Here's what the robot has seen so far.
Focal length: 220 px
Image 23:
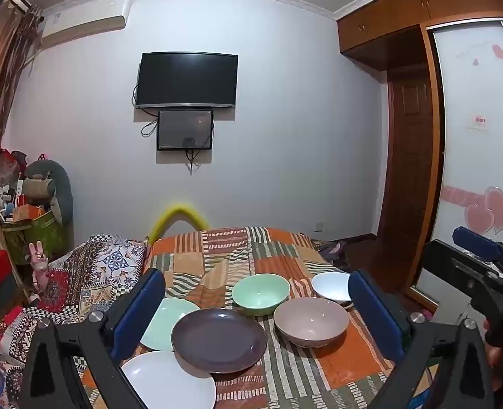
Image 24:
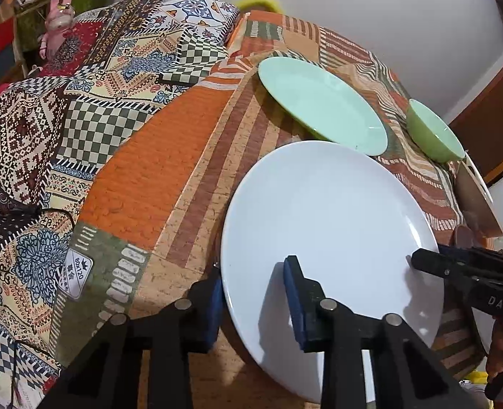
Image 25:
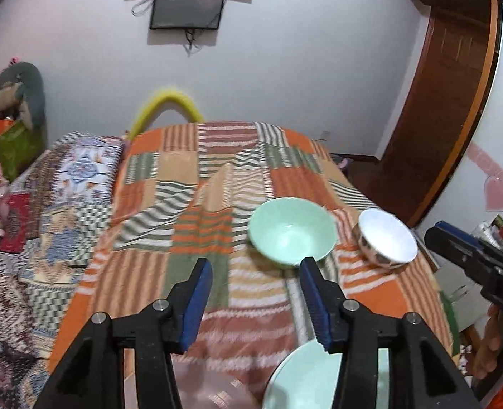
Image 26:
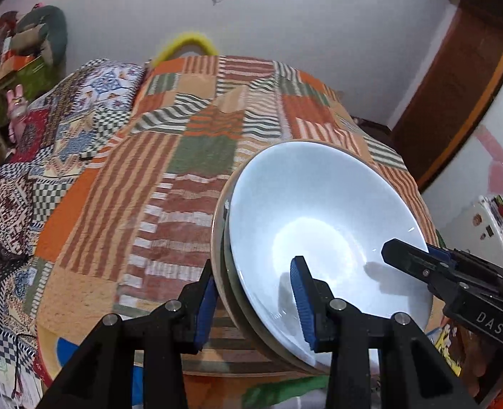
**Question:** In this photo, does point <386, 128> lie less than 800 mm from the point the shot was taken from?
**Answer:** Nope

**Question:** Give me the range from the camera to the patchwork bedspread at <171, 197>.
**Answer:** Around 281 mm

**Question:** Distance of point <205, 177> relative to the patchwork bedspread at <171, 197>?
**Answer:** Around 60 mm

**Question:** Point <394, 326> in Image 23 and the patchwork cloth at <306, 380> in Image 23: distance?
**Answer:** Around 333 mm

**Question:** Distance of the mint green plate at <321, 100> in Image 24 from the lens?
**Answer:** Around 244 mm

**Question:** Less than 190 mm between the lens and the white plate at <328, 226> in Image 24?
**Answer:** Yep

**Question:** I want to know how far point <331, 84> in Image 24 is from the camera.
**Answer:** Around 271 mm

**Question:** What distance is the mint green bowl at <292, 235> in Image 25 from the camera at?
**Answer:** Around 387 mm

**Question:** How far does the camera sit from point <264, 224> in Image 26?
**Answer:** Around 131 mm

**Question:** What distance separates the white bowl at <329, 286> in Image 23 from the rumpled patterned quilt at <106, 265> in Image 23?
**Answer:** Around 767 mm

